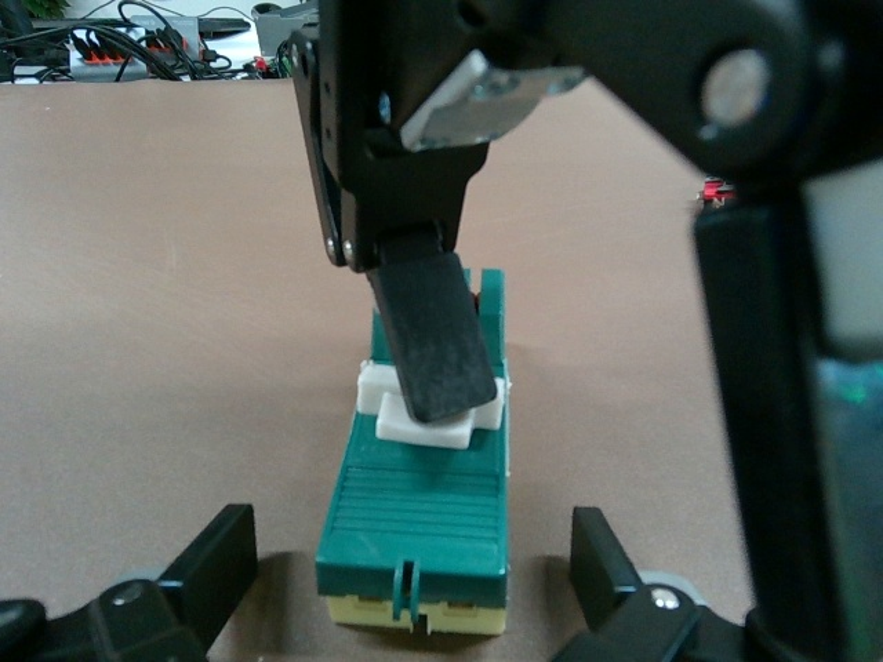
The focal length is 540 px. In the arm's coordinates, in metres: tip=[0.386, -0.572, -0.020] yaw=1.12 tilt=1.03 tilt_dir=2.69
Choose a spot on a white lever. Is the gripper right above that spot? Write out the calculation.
White lever: pixel (425, 432)
Spot straight below the gripper: (412, 539)
Error right in the picture ~ 0.007 m
Error up in the picture ~ 0.000 m
Picture right, in the arm's axes = (cos(yaw), sin(yaw)) = (cos(1.12), sin(1.12)) = (0.436, 0.900)
Picture up, in the arm's axes = (-sin(yaw), cos(yaw)) = (-0.900, 0.436)
Move = error right * picture right + error up * picture up = 0.007 * (0.436, 0.900) + 0.000 * (-0.900, 0.436) = (0.003, 0.006) m
Goal = tip + move = (0.386, -0.572) + (0.003, 0.006) = (0.389, -0.566) m
Length of the move = sqrt(0.003**2 + 0.006**2) = 0.007 m
Lined up (within 0.02 m)? 0.007 < 0.02, so yes
